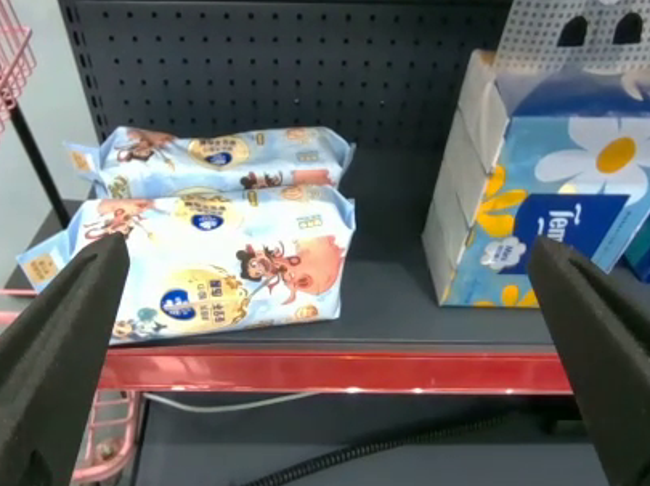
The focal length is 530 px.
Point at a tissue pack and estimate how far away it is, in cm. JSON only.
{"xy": [239, 252], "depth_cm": 40.0}
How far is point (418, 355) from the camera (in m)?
0.461
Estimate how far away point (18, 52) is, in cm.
52.3
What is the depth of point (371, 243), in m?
0.543
